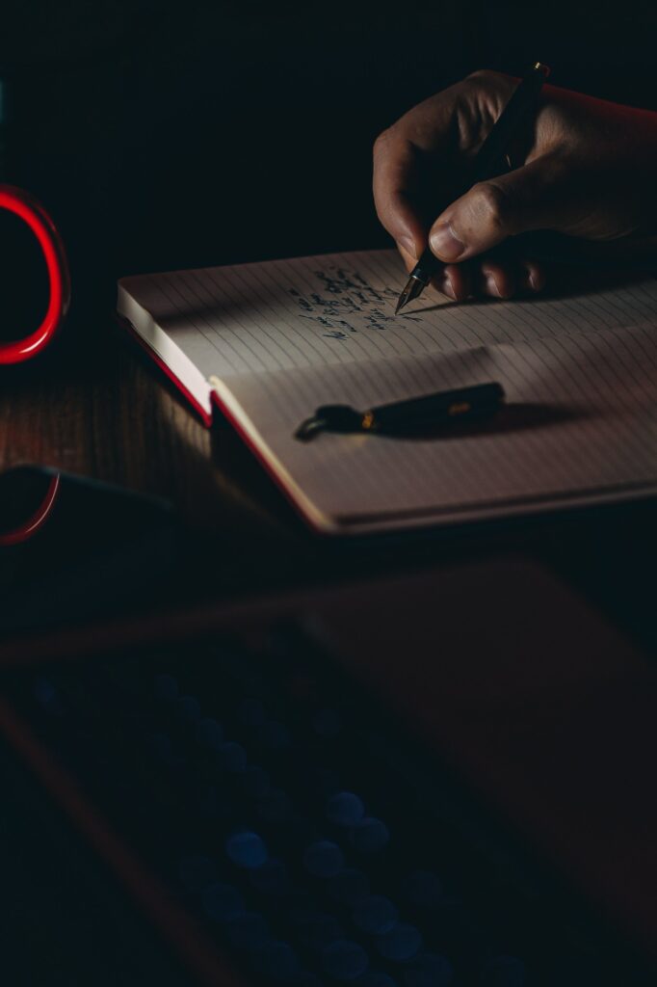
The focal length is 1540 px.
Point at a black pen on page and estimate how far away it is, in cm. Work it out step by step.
Position in the image: (484, 167)
Opposite edges: (397, 313), (542, 65)
Span in pixels = √((542 - 397)² + (313 - 65)²) = 287 px
True span ≈ 10.5 cm
Distance from the camera = focal length × true span / span in pixels = 1540 × 10.5 / 287 = 56.3 cm
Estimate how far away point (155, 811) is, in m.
0.37
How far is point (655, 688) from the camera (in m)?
0.41
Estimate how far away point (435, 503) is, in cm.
44.1
